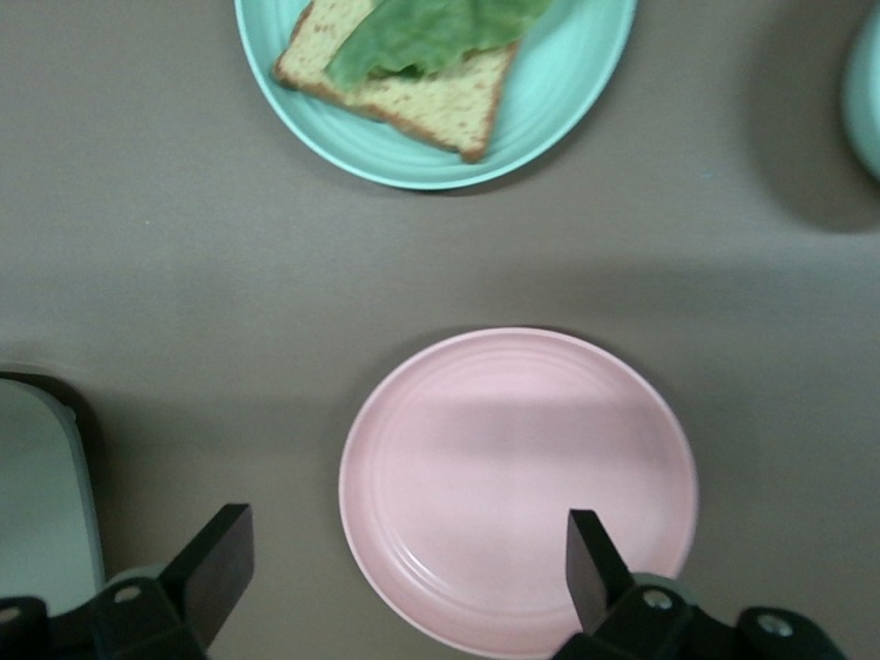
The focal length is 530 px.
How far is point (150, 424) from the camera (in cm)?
33.4
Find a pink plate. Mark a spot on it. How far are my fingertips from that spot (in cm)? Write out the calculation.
Where the fingertips would meet: pixel (410, 537), depth ≈ 16.4 cm
Pink plate: pixel (502, 429), depth ≈ 31.6 cm
Forward = object depth − fingertip depth = 31.6 − 16.4 = 15.2 cm
Right of the fingertips ≈ 4.5 cm
Down from the fingertips ≈ -0.7 cm
Total distance = √(forward² + right² + down²) = √(15.2² + 4.5² + (-0.7)²) = 15.9 cm
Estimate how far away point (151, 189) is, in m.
0.310
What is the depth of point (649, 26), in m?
0.277
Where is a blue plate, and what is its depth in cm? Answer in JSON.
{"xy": [569, 54], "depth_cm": 27.3}
